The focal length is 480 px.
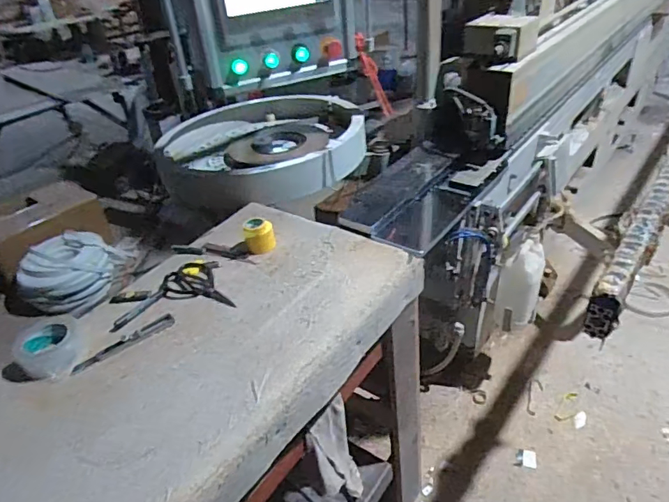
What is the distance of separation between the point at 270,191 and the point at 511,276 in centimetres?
83.0

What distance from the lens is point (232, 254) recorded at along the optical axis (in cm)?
109.7

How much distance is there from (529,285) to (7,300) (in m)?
2.442

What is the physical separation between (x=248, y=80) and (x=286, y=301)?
0.491m

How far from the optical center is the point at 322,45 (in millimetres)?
1068

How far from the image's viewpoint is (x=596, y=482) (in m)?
1.559

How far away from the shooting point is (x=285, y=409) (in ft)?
2.532

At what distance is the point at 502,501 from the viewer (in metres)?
1.553

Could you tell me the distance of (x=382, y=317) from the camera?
0.951 metres

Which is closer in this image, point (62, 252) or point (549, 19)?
point (549, 19)

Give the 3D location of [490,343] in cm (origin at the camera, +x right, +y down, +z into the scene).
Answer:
(67.0, 39.6, 206.7)

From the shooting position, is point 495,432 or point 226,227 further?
point 495,432

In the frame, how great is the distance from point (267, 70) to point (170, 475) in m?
0.810

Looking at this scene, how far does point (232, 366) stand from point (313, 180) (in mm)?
641

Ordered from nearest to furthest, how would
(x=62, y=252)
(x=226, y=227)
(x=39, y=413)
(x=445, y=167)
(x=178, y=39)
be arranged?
(x=39, y=413) → (x=178, y=39) → (x=226, y=227) → (x=445, y=167) → (x=62, y=252)

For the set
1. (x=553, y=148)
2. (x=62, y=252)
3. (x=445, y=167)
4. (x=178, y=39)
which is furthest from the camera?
(x=62, y=252)

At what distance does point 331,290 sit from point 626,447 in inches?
52.87

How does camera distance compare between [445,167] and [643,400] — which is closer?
[445,167]

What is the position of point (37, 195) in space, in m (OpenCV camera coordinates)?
(-1.551, -0.289, 2.519)

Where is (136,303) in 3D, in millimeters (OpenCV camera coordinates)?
(-407, 108, 988)

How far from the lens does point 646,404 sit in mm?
1760

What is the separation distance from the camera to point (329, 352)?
851 millimetres

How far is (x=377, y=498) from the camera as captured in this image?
1310 millimetres
